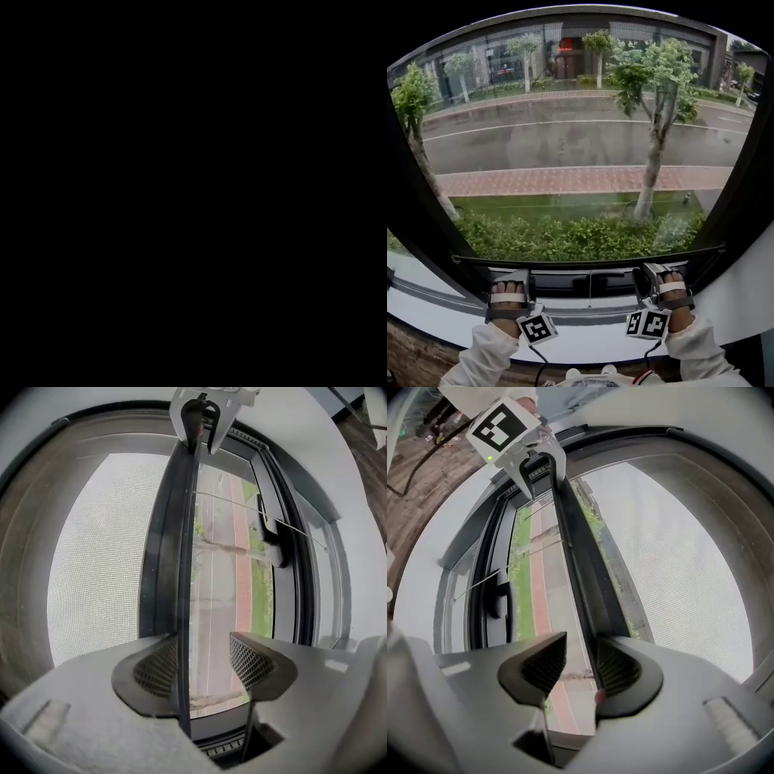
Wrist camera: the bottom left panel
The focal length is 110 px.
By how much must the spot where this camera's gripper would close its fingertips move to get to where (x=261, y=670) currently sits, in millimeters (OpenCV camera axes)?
(27, 9, -54)

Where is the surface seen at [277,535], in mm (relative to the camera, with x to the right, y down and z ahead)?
(185, -101, 204)

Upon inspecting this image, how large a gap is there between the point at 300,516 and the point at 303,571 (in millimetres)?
130

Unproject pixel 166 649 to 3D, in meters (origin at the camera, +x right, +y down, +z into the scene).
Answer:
(-0.024, 0.061, 0.093)

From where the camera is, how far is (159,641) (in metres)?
0.09

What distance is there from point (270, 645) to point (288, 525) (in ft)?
0.87

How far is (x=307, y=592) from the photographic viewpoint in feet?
0.54

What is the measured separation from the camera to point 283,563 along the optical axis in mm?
196

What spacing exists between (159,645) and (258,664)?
0.07 m

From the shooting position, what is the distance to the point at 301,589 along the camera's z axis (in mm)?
168

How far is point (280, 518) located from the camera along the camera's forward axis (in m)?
0.21

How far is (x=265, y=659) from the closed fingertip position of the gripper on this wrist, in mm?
62

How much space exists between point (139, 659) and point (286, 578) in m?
0.27

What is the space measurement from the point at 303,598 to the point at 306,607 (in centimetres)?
2.1

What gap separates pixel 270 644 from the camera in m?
0.07

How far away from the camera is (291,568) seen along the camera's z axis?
18.8cm

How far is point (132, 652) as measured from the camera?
67 millimetres

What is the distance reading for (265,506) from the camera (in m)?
0.25

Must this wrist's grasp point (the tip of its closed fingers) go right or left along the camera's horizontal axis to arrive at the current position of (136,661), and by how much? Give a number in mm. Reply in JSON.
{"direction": "left", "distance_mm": 53}

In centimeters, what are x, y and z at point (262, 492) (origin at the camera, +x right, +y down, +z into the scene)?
(20.4, -26.9, 25.8)

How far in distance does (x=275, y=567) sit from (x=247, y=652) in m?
0.23
